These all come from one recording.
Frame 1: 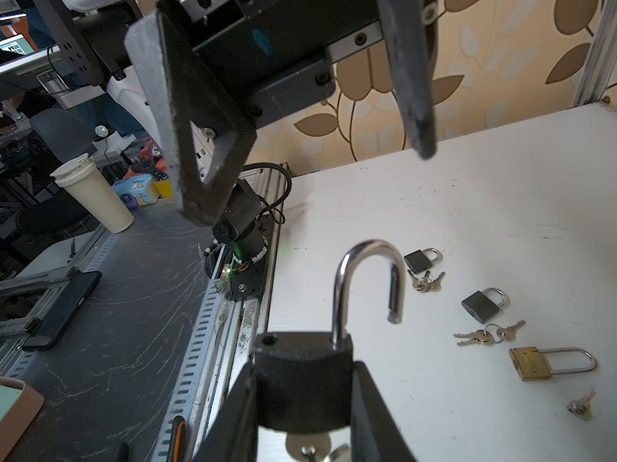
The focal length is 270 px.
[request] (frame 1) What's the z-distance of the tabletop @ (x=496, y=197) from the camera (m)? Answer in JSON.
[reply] {"result_m": 0.485}
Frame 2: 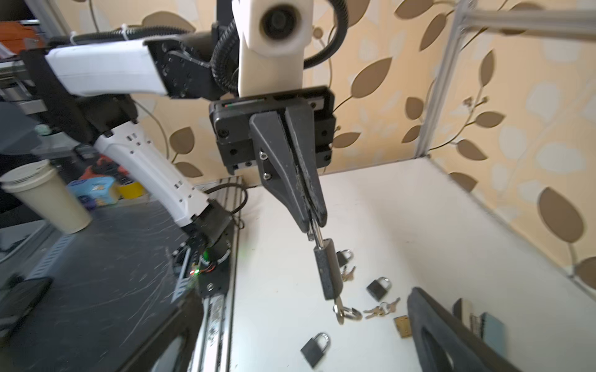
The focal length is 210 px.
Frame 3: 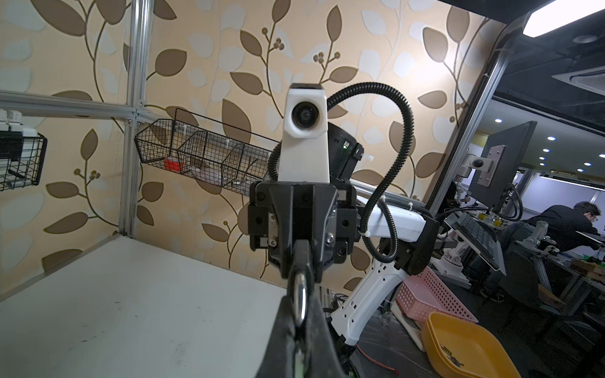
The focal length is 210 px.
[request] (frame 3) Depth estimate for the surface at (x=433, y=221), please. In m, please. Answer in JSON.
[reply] {"result_m": 0.432}
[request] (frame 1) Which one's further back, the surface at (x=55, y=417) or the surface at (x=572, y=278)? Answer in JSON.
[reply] {"result": "surface at (x=55, y=417)"}
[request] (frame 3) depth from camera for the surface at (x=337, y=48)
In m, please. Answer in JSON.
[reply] {"result_m": 0.633}
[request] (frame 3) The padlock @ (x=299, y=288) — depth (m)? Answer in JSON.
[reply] {"result_m": 0.087}
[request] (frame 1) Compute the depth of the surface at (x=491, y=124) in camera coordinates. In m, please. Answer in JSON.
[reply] {"result_m": 0.693}
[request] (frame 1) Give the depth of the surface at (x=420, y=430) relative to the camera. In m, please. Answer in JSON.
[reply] {"result_m": 0.296}
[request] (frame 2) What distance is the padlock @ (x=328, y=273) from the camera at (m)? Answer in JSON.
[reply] {"result_m": 0.125}
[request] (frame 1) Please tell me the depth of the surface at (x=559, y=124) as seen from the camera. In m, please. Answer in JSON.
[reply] {"result_m": 0.574}
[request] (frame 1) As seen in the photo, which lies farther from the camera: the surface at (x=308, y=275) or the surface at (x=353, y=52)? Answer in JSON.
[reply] {"result": "surface at (x=308, y=275)"}
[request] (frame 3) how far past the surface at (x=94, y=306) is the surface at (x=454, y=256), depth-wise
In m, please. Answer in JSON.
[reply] {"result_m": 0.700}
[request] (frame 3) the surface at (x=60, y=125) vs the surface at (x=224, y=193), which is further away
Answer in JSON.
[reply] {"result": "surface at (x=224, y=193)"}
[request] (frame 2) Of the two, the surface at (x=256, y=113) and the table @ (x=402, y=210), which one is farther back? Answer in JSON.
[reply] {"result": "table @ (x=402, y=210)"}
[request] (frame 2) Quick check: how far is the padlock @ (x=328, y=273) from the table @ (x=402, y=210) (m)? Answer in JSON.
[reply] {"result_m": 0.563}
